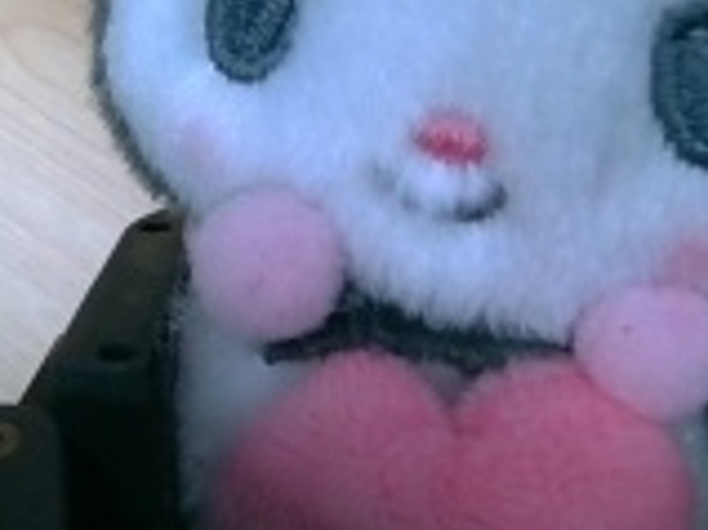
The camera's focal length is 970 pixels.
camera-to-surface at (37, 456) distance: 2.7 in
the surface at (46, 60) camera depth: 8.5 in
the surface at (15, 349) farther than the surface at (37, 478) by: 6.2 in
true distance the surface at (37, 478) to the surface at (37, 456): 0.1 in
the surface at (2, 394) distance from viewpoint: 8.8 in
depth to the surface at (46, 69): 8.5 in
